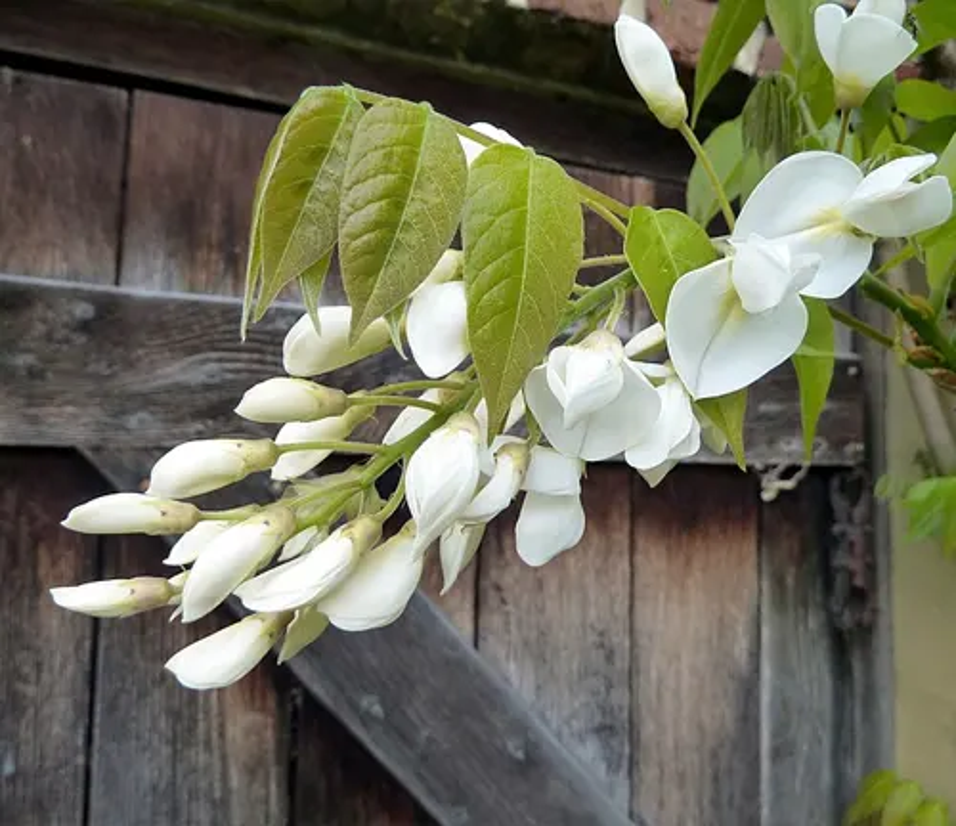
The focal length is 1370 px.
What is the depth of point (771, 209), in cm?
25.5
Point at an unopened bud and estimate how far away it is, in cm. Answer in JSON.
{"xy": [132, 515], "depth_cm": 28.5}
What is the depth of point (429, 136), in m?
0.245
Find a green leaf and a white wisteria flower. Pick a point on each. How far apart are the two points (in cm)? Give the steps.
Green leaf: pixel (515, 264), depth: about 23.4 cm
White wisteria flower: pixel (842, 211), depth: about 25.5 cm
Difference in the image plane: about 6.2 cm
Depth difference = 25.5 - 23.4 = 2.1 cm
Total distance = sqrt(difference in the image plane^2 + depth difference^2) = sqrt(6.2^2 + 2.1^2) = 6.5 cm
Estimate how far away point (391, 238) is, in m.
0.238
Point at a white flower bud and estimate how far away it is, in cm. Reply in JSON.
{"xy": [312, 570], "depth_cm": 26.6}
